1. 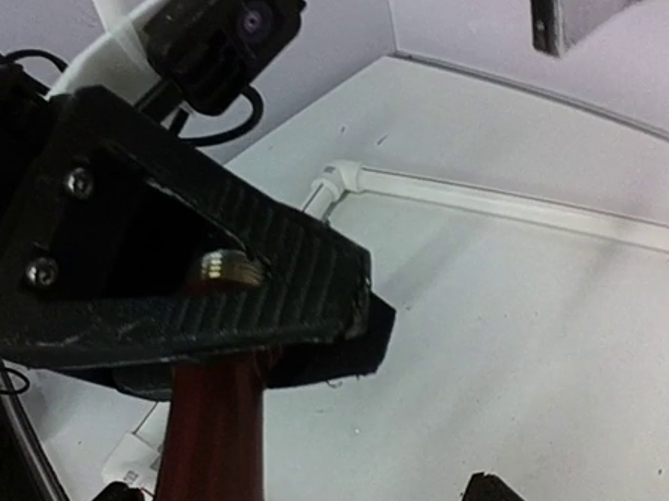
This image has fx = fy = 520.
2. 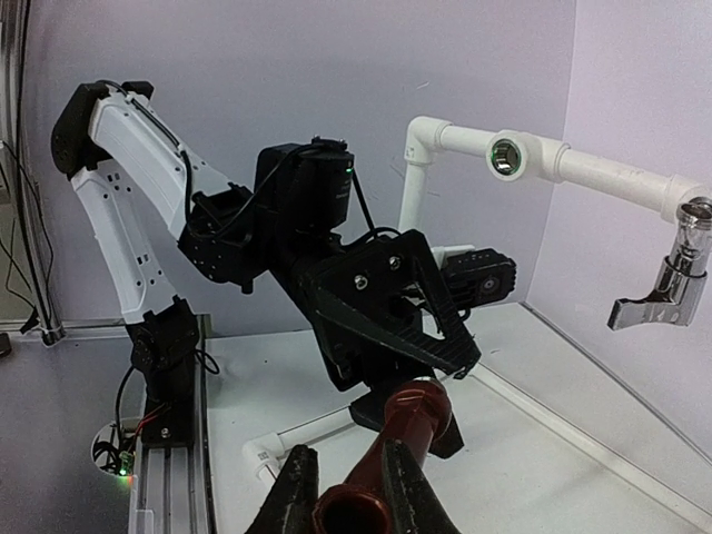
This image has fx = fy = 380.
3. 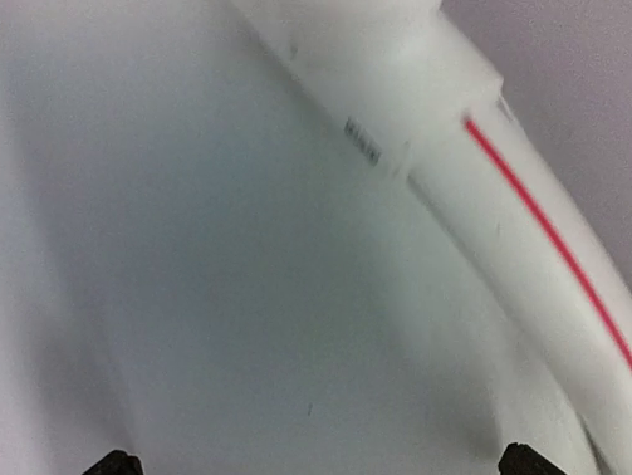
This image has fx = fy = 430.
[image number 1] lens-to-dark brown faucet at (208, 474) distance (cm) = 8.0
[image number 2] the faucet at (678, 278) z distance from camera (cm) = 14.1
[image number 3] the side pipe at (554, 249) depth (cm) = 9.2
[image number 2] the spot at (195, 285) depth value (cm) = 63.8
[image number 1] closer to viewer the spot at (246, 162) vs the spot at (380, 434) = spot at (380, 434)
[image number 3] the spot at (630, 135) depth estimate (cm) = 10.6
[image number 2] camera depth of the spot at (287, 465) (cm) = 7.9
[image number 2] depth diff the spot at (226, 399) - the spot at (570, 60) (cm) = -13.4
